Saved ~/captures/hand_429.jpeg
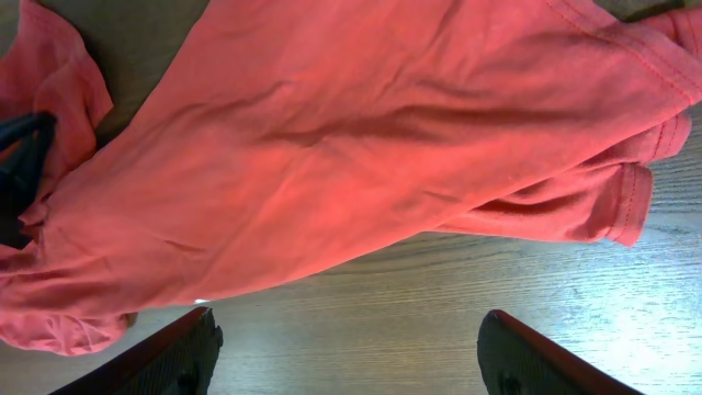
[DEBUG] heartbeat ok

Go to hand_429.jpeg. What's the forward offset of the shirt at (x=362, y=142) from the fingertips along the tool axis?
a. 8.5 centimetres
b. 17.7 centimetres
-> b.
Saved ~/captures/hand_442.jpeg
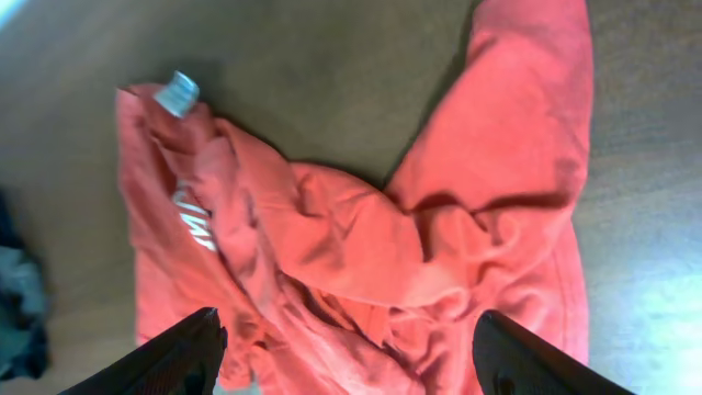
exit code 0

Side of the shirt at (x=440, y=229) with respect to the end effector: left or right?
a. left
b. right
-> b.
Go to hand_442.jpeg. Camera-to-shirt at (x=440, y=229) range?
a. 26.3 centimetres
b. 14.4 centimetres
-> a.
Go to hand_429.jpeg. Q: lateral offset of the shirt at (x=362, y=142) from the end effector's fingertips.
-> Right by 0.9 centimetres
